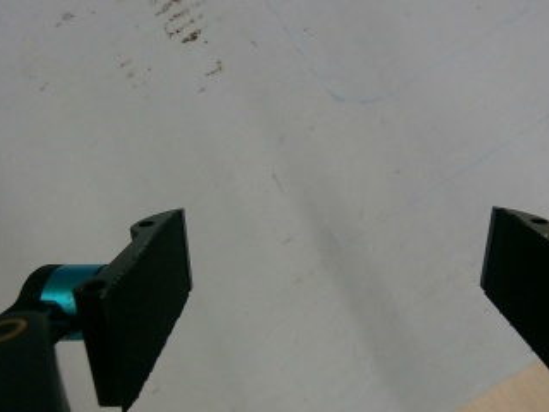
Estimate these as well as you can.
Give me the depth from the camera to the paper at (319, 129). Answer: Roughly 26.1 cm
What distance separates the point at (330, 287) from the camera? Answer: Roughly 24.5 cm
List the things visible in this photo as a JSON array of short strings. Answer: ["black gripper jaws", "teal metallic cylindrical part", "pale grey surface with marks", "tan area in the corner"]
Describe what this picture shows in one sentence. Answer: Two open black gripper jaws are seen over a pale grey surface with brown smudges and faint blue lines.
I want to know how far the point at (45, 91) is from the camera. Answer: Roughly 29.3 cm
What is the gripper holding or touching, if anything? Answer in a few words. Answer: Nothing, it looks empty
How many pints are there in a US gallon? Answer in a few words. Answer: Eight pints
